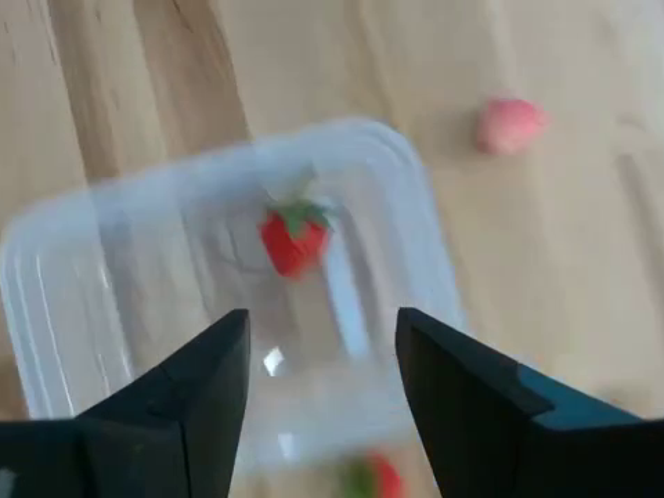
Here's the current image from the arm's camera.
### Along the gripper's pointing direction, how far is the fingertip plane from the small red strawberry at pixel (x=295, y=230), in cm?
10.5

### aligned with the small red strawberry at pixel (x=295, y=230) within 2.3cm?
yes

